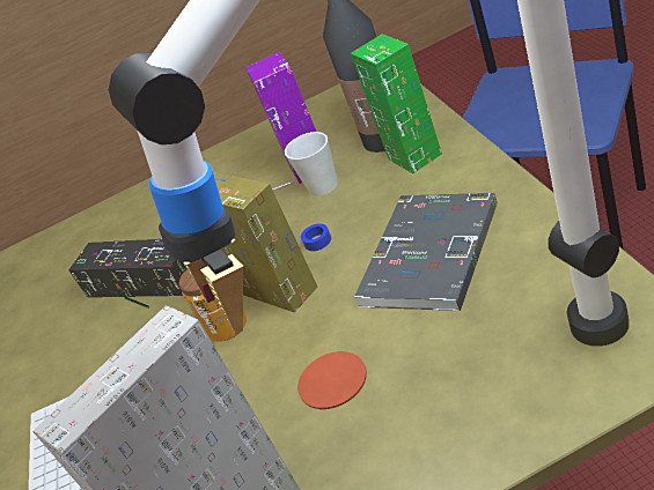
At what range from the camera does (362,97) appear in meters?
1.522

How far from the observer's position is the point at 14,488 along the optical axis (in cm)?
125.1

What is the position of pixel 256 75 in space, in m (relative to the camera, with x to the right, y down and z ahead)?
(-0.120, -0.290, 1.487)

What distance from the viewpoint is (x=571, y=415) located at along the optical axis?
40.44 inches

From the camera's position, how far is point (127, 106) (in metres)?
0.649

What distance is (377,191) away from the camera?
150.3cm

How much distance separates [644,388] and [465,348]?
23.8 centimetres

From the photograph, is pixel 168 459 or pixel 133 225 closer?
pixel 168 459

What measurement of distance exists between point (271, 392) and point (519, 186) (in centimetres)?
51.3

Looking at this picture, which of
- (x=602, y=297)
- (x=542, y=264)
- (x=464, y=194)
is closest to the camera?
(x=602, y=297)

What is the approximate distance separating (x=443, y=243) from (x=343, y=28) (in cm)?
41.5

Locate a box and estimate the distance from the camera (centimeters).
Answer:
(397, 102), 142.7 centimeters

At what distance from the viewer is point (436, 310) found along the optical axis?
1.235m

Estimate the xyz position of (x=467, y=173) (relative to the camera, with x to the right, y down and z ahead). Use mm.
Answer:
(235, -120, 1456)

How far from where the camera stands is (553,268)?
1.220 m

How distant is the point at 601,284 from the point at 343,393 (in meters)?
0.367

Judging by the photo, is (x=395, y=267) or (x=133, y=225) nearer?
(x=395, y=267)

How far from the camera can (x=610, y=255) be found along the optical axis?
1.014 meters

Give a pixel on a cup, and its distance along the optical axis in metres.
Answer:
(315, 165), 1.502 metres
